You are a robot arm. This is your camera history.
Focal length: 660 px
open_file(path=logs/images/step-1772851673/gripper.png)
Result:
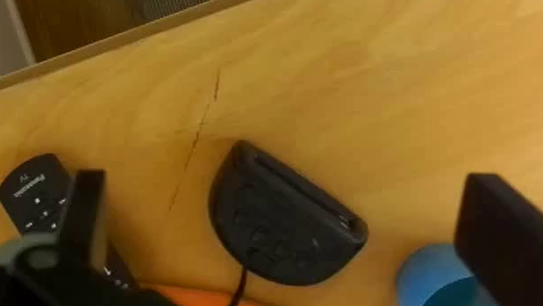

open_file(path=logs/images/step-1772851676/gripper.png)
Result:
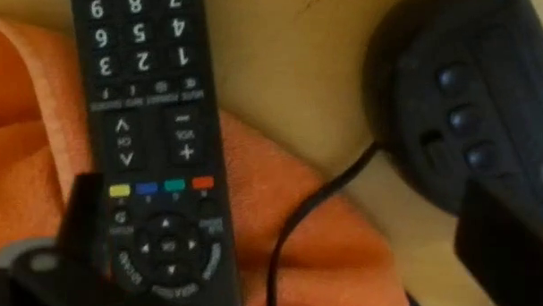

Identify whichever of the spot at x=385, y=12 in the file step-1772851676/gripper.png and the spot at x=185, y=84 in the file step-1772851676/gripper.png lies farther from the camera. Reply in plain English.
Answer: My answer is the spot at x=385, y=12 in the file step-1772851676/gripper.png.
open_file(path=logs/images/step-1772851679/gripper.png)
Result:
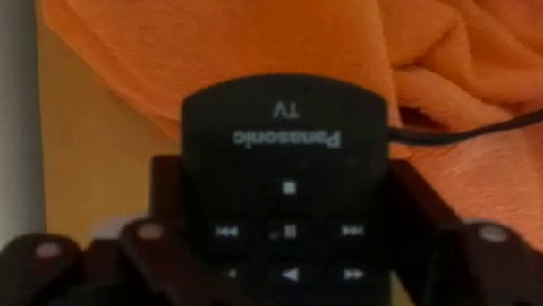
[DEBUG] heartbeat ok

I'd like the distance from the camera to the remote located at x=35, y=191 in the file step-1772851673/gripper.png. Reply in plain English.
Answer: About 16.3 inches from the camera.
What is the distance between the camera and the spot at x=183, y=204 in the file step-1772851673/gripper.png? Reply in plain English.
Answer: Approximately 17.5 inches.
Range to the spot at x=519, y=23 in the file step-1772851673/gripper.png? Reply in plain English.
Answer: I'd estimate 16.8 inches.
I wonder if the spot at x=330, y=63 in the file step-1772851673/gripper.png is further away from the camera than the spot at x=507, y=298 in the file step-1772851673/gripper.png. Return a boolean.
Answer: true
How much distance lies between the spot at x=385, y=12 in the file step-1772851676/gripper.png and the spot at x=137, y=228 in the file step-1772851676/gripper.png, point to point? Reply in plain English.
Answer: Best guess: 5.1 inches.
